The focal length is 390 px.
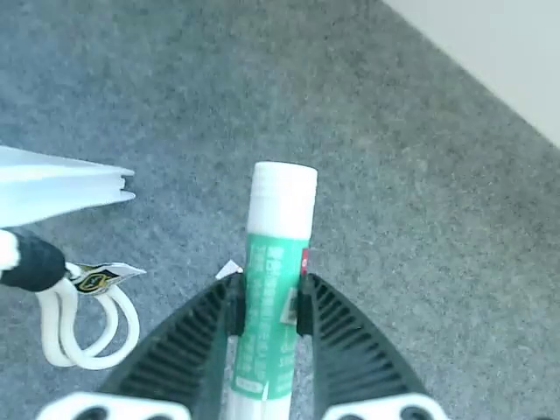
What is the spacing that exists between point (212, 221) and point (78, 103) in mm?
130

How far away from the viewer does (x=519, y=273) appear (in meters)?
0.304

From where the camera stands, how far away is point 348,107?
1.044 ft

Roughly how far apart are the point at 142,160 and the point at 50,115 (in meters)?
0.072

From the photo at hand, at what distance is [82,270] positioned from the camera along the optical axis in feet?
0.534

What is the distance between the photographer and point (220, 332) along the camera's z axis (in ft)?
0.334

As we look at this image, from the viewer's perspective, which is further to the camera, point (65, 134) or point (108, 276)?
point (65, 134)

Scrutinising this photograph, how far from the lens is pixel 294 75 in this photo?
0.319 m

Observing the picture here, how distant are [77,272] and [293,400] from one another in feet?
0.541

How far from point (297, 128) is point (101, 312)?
189mm

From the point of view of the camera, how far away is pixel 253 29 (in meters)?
0.324

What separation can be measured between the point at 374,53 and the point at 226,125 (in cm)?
14.2

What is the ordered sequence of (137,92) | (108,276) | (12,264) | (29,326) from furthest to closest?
(137,92), (29,326), (108,276), (12,264)

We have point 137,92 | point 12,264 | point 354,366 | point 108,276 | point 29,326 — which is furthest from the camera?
point 137,92

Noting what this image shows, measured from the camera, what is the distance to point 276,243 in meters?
0.124

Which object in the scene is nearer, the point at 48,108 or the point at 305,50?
the point at 48,108

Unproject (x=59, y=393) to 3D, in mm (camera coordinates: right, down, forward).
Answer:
(-140, 111, 239)

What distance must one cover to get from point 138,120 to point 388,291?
0.221 metres

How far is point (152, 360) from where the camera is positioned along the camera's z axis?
8.7 centimetres

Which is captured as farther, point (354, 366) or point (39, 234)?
point (39, 234)

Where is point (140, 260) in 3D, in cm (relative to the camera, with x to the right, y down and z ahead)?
(-10.1, 3.3, 26.5)

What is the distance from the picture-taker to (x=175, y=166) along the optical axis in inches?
11.25

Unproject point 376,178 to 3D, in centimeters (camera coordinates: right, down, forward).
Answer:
(6.6, -2.4, 30.5)
